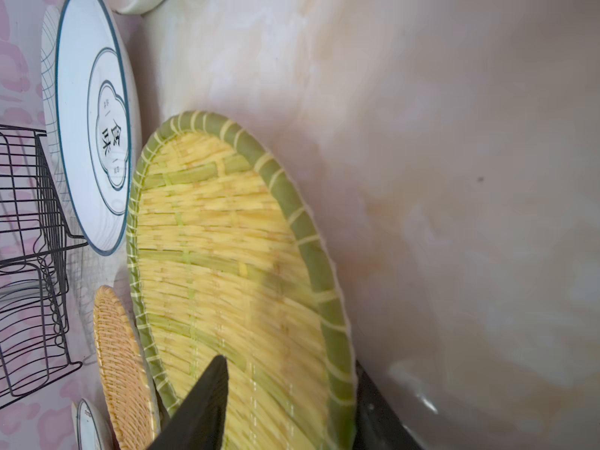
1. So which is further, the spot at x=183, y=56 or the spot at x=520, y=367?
The spot at x=183, y=56.
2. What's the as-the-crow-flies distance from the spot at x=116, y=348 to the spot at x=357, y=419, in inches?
Roughly 11.5 inches.
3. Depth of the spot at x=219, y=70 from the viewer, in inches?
Roughly 4.6 inches.
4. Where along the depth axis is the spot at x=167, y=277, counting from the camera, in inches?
Roughly 6.0 inches.
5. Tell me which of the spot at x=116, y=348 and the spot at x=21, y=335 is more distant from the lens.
The spot at x=21, y=335.
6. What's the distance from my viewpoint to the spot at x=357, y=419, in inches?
Roughly 2.6 inches.
